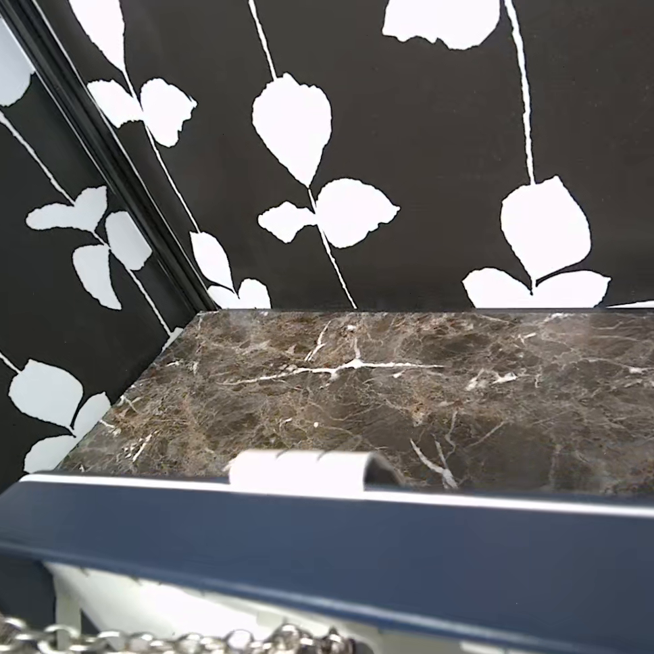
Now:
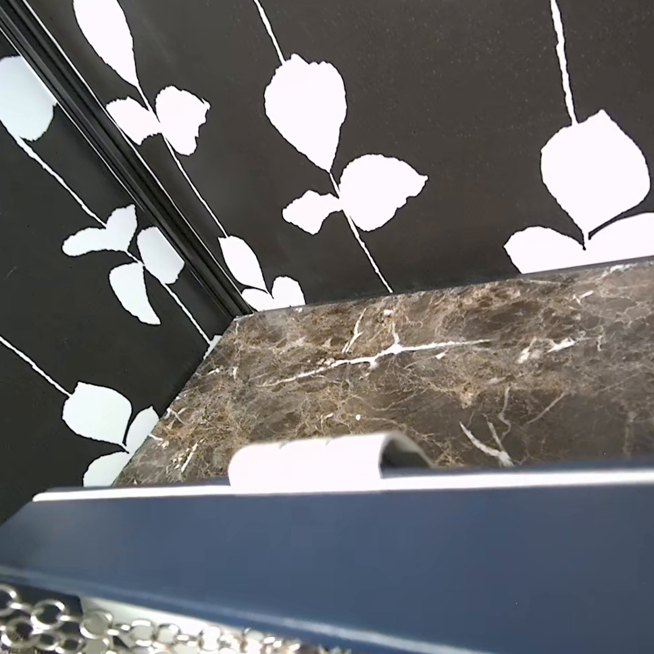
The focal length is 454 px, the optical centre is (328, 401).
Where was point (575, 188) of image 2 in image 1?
[528, 240]
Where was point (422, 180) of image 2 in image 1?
[394, 210]
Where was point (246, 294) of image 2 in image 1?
[212, 290]
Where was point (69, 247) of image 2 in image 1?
[34, 220]
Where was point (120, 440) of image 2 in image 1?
[68, 423]
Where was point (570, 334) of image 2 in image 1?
[513, 370]
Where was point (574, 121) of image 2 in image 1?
[532, 182]
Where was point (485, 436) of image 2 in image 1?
[432, 453]
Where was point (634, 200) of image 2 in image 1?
[576, 258]
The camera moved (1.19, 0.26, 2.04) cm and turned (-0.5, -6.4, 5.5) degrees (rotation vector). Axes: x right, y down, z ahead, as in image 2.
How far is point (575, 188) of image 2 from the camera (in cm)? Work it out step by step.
Same point in image 1: (528, 240)
Lens distortion: small, but non-square pixels can throw off triangulation
Depth by eye ≈ 39.1 cm
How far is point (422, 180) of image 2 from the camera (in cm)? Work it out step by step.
Same point in image 1: (394, 210)
Lens distortion: small, but non-square pixels can throw off triangulation
Depth by eye ≈ 45.3 cm
